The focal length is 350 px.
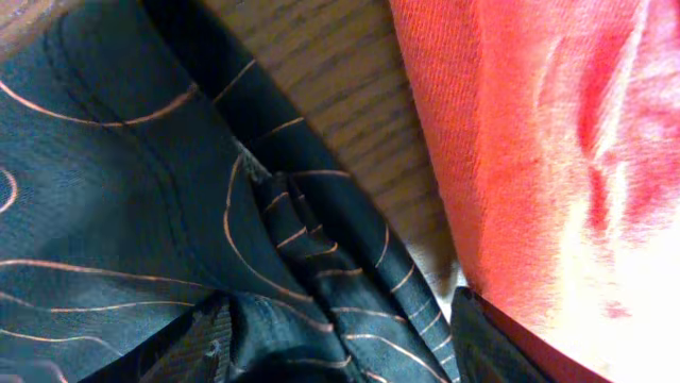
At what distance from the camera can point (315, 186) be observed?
0.265 feet

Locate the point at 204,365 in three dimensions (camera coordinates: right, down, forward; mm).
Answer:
(-30, 40, 78)

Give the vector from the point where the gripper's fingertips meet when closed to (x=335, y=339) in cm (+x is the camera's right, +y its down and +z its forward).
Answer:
(0.0, 0.3, -0.9)

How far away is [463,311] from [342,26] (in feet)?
0.24

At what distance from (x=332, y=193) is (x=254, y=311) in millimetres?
36

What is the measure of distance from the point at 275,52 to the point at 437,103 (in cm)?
3.6

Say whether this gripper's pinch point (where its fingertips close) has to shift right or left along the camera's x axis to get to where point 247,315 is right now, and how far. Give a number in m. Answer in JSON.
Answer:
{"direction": "left", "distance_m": 0.023}

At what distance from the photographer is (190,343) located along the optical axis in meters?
0.07

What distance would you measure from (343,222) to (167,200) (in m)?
0.04

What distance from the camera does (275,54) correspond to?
7.3 cm

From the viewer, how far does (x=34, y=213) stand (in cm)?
7.6

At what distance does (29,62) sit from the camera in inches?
2.66

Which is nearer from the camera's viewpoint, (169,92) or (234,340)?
(169,92)

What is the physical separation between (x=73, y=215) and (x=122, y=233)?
0.035 feet

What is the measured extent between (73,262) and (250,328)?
4.5cm

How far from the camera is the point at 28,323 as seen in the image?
86 mm

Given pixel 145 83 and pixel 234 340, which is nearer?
pixel 145 83

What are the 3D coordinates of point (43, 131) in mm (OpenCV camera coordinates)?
(-61, -12, 71)

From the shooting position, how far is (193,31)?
69 mm

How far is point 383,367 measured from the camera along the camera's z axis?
0.09m

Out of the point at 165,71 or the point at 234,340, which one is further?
the point at 234,340

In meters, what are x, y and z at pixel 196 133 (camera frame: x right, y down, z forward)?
(-0.030, -0.012, 0.074)

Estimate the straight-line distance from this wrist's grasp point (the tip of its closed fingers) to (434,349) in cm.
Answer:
2.9

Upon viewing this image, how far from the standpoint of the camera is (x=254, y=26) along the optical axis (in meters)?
0.07
